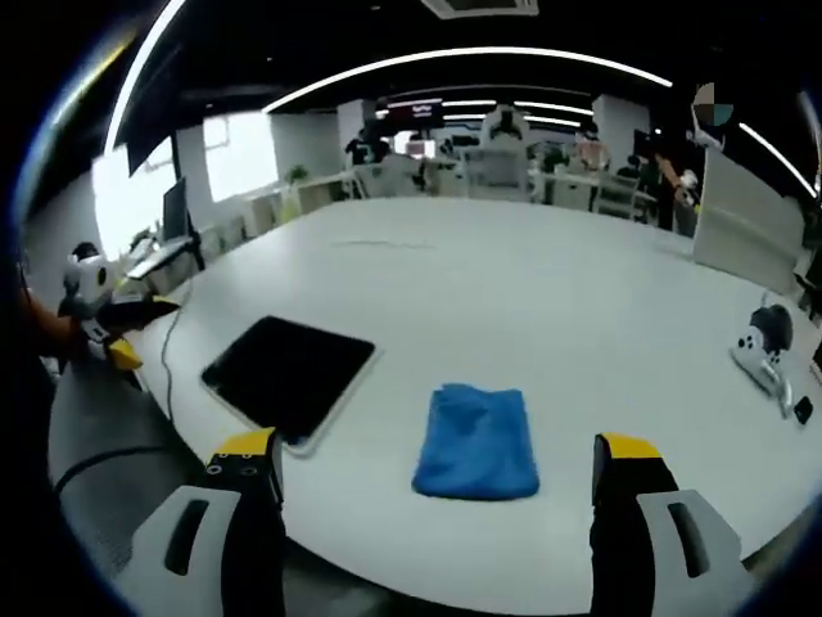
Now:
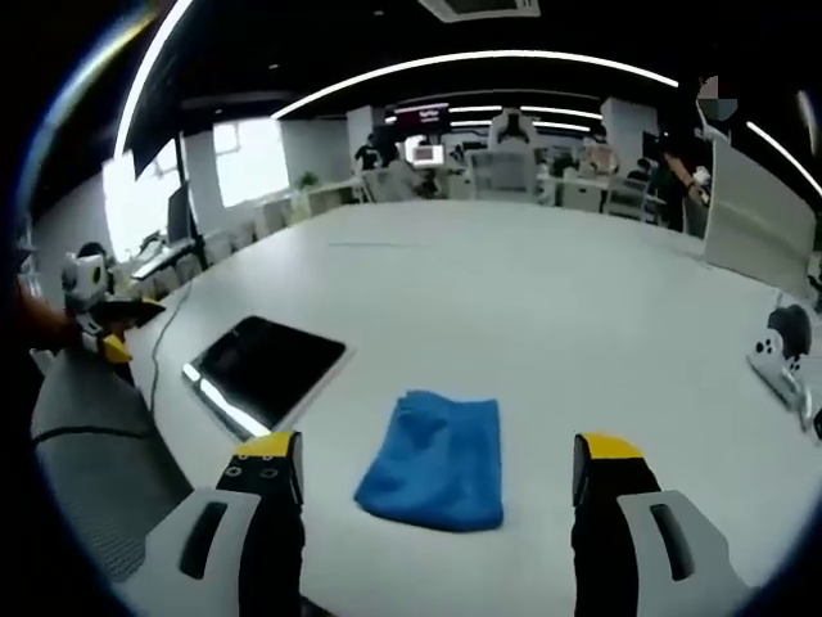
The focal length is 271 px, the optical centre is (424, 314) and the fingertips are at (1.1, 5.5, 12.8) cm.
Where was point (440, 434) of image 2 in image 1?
[482, 420]
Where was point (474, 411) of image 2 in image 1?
[503, 399]
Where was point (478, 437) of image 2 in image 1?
[509, 421]
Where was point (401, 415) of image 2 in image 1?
[440, 407]
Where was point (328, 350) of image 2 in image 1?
[357, 350]
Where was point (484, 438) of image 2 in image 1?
[515, 421]
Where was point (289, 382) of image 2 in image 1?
[323, 382]
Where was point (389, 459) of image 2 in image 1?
[437, 446]
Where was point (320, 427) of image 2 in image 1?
[362, 422]
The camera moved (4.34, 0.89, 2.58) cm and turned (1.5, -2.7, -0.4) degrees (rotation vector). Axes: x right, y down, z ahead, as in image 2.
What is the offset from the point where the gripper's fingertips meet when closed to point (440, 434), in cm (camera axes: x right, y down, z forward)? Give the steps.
In image 1: (482, 420)
Lens distortion: small
Corrected for the turn = (482, 420) rotated by (-1.5, 2.7, 0.4) degrees = (495, 430)
Disparity in x = 495 - 440 = 55 px
Pixels from centre = 495 - 424 = 71 px
Depth = (focal length * move right - pixels from centre * move ahead) / disparity = (271 * 4.34 - 71 * 2.58) / 55 = (1176.14 - 183.18) / 55 = 992.96 / 55 = 18.1 cm
Right of the camera ~ 1.2 cm
Down from the camera ~ 8.6 cm
Offset = (right, down, depth) - fingertips = (1.2, 8.6, 18.1) - (1.1, 5.5, 12.8) = (0.1, 3.1, 5.3) cm
If I closed now, would that point be between the fingertips? no
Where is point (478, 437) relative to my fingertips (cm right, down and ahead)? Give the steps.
In image 1: (509, 421)
Lens distortion: too large to triangulate
Depth ~ 17.5 cm
Right of the camera ~ 3.8 cm
Down from the camera ~ 8.7 cm
Offset = (right, down, depth) - fingertips = (3.8, 8.7, 17.5) - (1.1, 5.5, 12.8) = (2.7, 3.2, 4.7) cm
If I closed now, would that point be between the fingertips? no
